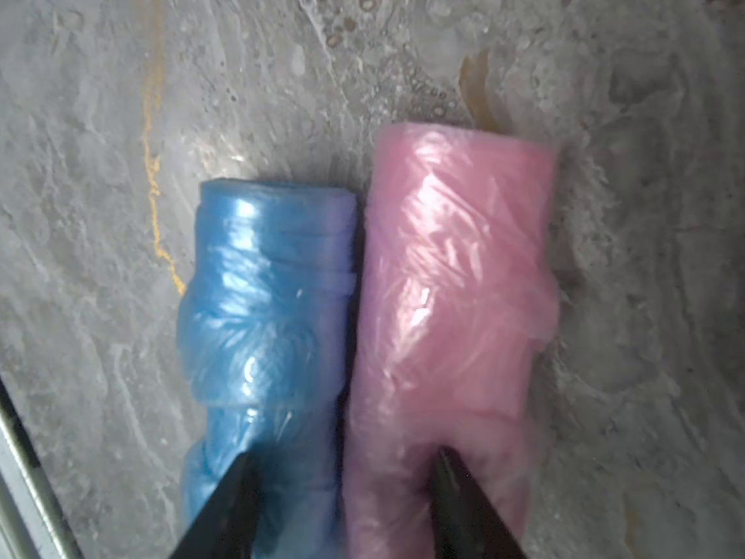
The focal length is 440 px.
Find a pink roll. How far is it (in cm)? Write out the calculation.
Position in the image: (457, 283)
Opposite edges: (354, 370), (527, 386)
Size in pixels = sqrt((527 - 354)**2 + (386 - 370)**2) = 174 px
Physical size ~ 3.8 cm
Depth = focal length * physical size / size in pixels = 440 * 3.8 / 174 = 9.6 cm
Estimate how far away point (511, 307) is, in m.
0.09
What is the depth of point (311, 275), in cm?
9.4
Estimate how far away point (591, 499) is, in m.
0.11
